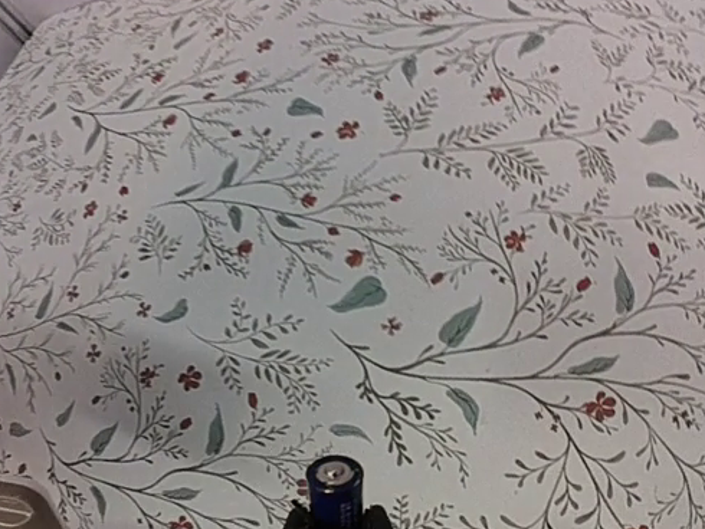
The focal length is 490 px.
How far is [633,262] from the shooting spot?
251 mm

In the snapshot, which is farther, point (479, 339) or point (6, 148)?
point (6, 148)

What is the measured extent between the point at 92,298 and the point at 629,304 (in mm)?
372

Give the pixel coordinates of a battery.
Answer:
(333, 498)

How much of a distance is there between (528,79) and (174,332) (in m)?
0.30

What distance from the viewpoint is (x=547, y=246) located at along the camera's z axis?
0.27 m

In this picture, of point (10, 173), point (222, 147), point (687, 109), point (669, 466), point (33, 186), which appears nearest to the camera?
point (669, 466)

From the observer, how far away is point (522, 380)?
245mm

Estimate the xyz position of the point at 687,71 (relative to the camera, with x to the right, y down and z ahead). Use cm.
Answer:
(25.0, -14.4, 28.8)

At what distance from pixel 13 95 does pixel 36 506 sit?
61.7cm

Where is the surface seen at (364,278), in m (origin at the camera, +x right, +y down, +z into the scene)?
(0.007, 0.008, 0.293)

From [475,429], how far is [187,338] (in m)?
0.19

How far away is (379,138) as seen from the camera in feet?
1.08

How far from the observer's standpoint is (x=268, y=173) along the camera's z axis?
34.4 cm

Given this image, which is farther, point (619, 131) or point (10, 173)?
point (10, 173)

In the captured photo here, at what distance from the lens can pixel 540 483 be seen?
8.71 inches

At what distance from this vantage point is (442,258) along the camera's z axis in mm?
284

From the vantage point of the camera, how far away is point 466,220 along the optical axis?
0.950 ft
